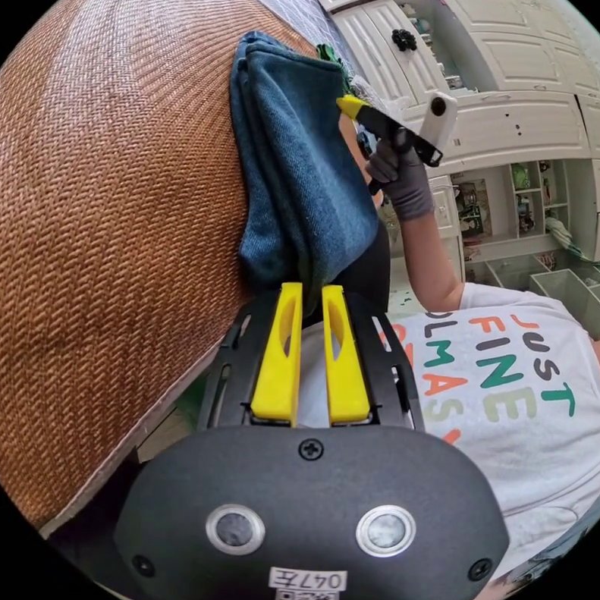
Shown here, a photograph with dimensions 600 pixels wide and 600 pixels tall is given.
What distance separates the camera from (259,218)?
17.4 cm

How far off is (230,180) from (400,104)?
1.792 m

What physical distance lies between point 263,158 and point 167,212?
9.7cm

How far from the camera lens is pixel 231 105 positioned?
0.518 ft

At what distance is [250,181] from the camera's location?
6.83 inches

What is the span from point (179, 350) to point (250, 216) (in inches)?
4.83

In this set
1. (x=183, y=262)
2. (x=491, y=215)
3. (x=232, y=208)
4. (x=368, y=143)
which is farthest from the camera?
(x=491, y=215)

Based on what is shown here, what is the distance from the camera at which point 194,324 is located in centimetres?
14.5

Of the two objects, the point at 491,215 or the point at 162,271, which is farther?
the point at 491,215

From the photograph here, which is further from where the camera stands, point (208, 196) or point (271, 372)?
point (208, 196)

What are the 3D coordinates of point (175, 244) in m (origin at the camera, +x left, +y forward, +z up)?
(0.085, 0.129, 0.036)

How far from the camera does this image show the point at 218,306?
165mm

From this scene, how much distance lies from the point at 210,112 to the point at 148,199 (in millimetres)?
115

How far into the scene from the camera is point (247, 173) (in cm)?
17.4

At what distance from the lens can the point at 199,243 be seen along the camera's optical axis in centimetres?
14.5

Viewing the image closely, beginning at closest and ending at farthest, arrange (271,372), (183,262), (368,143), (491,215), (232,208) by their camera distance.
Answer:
(271,372)
(183,262)
(232,208)
(368,143)
(491,215)

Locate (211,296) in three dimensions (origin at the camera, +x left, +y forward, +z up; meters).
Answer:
(0.069, 0.158, 0.002)

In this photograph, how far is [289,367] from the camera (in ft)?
0.255

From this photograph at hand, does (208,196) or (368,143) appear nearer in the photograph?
(208,196)

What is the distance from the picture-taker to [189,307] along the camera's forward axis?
0.140 meters

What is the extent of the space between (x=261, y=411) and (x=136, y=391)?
10.0cm

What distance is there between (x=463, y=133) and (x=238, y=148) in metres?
1.860

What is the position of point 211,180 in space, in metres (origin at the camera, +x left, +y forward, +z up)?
(0.074, 0.149, 0.096)
